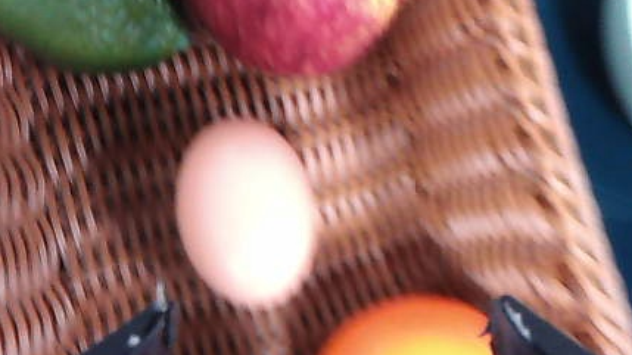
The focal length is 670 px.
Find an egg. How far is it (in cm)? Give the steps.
Pixel: (248, 214)
Edges: (246, 120), (246, 305)
Size in pixels = 305 - 120 = 185 px
Actual size ~ 5.8 cm
Depth = focal length * actual size / size in pixels = 670 * 5.8 / 185 = 21.0 cm
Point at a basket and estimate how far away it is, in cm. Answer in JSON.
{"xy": [15, 177], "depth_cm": 21.7}
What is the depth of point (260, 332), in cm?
23.7
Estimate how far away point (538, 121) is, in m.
0.205
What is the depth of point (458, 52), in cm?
22.3
